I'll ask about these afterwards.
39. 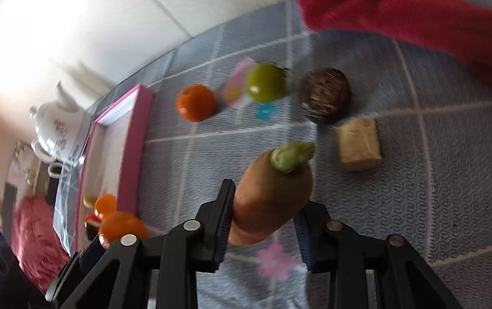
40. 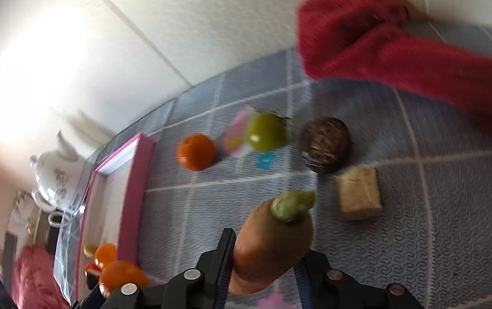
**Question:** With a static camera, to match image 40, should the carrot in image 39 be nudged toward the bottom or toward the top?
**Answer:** Toward the bottom

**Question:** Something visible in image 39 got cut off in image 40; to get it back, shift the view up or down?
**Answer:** Down

